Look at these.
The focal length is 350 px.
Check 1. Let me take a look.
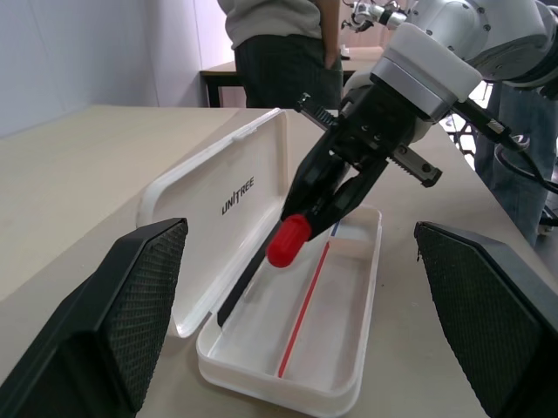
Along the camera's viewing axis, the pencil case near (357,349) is 18.3 centimeters out.
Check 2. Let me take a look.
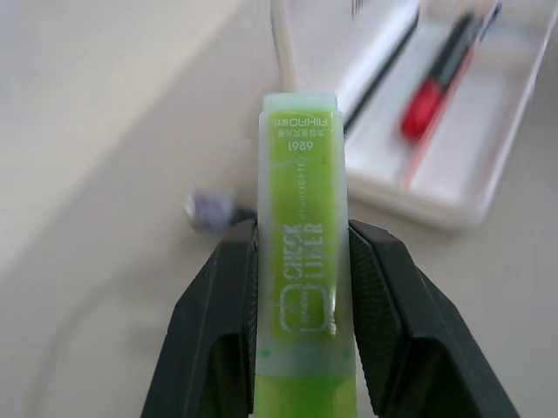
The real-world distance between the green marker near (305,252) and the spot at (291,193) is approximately 1.7 centimeters.
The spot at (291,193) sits 9.2 centimeters from the camera.
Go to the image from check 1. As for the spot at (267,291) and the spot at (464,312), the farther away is the spot at (267,291).
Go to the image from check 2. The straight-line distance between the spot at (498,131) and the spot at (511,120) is 1.1 centimeters.
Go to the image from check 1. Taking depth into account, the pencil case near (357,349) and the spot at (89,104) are 85.5 centimeters apart.
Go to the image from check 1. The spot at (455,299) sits 7.9 centimeters from the camera.
